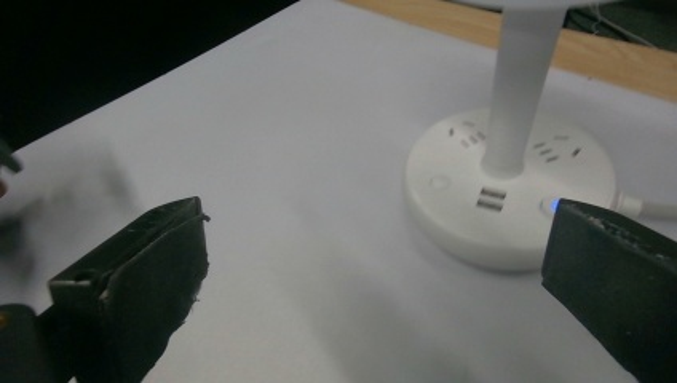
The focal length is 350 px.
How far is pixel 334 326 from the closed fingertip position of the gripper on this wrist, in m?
0.11

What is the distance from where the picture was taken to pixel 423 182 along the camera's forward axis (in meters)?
0.21

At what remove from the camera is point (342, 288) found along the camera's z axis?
0.21 m

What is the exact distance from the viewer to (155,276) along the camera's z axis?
6.8 centimetres

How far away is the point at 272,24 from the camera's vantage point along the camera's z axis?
47.9 cm

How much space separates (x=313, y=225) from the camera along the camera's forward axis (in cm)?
24.6

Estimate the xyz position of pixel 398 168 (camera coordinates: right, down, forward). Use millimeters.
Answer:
(47, -18, 264)

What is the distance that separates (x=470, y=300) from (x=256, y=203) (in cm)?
16.7

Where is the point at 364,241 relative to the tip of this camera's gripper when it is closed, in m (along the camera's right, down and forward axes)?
(0.009, 0.024, 0.116)

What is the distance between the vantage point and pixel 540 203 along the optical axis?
0.608ft

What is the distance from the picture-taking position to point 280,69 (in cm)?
39.7

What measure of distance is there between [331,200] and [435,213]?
0.09 metres

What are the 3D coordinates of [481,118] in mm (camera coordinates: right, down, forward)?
(98, -50, 234)

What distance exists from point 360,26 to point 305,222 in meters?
0.29

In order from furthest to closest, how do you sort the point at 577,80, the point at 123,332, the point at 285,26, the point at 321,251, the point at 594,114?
the point at 285,26 → the point at 577,80 → the point at 594,114 → the point at 321,251 → the point at 123,332

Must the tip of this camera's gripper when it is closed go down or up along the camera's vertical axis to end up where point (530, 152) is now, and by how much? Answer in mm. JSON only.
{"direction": "up", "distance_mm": 33}

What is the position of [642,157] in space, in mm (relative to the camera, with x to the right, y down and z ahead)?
(200, -23, 225)

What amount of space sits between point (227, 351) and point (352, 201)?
12.5 centimetres

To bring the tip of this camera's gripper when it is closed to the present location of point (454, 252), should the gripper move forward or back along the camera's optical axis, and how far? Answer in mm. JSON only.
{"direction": "forward", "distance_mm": 85}

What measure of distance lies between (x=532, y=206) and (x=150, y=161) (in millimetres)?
324

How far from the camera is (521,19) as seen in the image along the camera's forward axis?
138 mm

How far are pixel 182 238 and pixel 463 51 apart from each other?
0.35m

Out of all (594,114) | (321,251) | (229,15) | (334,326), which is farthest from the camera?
(229,15)

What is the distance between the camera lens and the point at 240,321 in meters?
0.21

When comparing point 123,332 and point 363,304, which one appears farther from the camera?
point 363,304

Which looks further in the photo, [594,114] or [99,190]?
[99,190]

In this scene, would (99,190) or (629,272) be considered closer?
(629,272)
